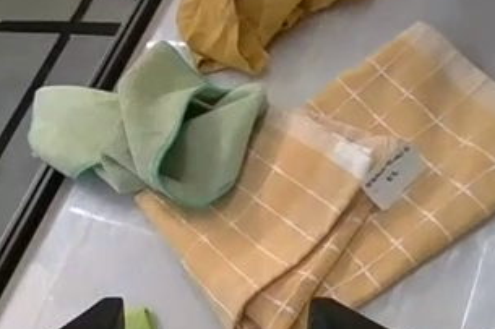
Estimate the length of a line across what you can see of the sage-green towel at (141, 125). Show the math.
Actual span ≈ 16.5 cm
Edge pixels: (122, 192), (166, 45)
Apparent span = √((166 − 122)² + (192 − 45)²) = 153 px
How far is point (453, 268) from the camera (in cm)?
38.7
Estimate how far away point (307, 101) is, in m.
0.508
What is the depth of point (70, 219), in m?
0.574
